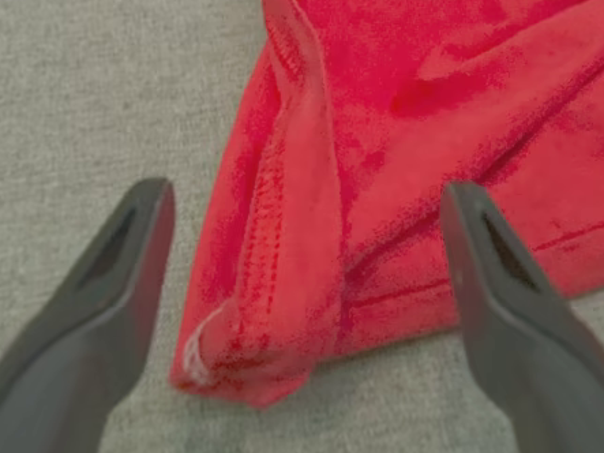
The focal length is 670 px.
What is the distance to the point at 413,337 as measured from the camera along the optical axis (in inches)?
5.72

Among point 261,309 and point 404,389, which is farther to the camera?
point 404,389

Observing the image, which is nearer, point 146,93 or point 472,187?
point 472,187

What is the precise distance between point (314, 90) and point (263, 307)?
5.7cm

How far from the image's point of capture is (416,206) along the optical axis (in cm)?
14.4

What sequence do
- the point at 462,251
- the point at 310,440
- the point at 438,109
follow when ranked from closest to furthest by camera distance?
the point at 462,251 → the point at 310,440 → the point at 438,109

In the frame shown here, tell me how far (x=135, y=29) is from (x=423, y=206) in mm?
107

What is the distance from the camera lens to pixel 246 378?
0.125m

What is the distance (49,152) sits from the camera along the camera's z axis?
17.1 centimetres

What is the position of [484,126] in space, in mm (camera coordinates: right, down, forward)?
(41, -23, 150)

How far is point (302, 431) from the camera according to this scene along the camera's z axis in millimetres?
137

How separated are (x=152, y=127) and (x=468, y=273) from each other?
10.7 centimetres

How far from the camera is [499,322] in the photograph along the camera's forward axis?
0.084m

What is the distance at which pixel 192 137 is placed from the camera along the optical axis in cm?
17.3

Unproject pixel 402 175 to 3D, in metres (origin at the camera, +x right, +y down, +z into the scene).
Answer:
(0.023, -0.012, 0.150)

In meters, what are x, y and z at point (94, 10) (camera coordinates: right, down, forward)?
(-0.064, -0.067, 0.201)

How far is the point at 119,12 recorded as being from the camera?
7.87 inches

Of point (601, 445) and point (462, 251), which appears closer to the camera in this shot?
point (601, 445)

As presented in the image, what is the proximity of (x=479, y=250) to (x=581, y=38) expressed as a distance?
0.085 m

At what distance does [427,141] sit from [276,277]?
2.37 inches

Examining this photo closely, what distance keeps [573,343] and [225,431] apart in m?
0.079

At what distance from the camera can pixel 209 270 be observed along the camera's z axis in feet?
0.465

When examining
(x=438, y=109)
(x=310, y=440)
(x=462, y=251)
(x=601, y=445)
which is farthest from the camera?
(x=438, y=109)
